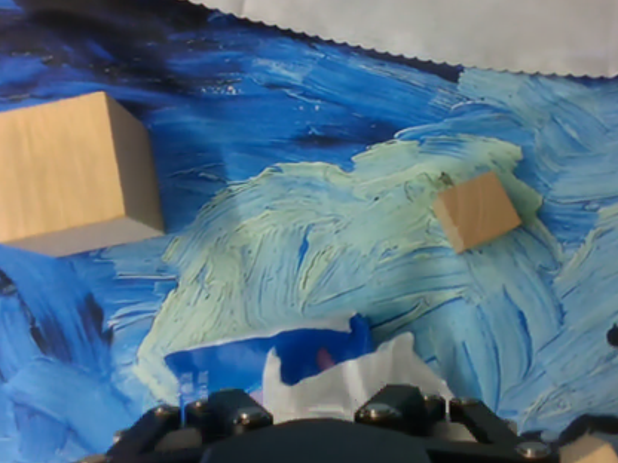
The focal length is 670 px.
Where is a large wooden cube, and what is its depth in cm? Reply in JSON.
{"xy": [69, 172], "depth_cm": 29.6}
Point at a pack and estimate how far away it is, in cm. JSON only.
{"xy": [223, 370], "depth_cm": 29.8}
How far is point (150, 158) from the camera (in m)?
0.349
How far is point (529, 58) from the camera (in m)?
0.354
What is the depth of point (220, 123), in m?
0.356
